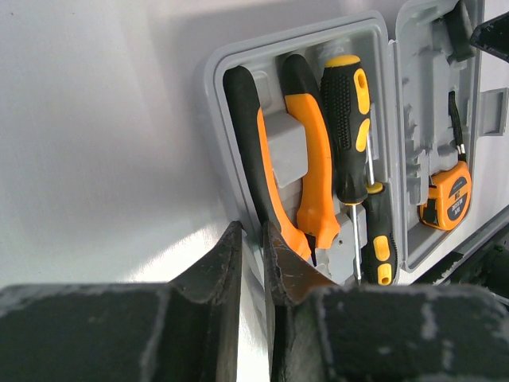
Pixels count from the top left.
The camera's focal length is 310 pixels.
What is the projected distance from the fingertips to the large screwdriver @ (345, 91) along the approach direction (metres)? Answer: Roughly 0.056 m.
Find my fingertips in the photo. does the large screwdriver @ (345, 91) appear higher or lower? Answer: Higher.
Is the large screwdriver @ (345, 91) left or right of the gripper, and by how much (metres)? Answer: Right 0.047 m.
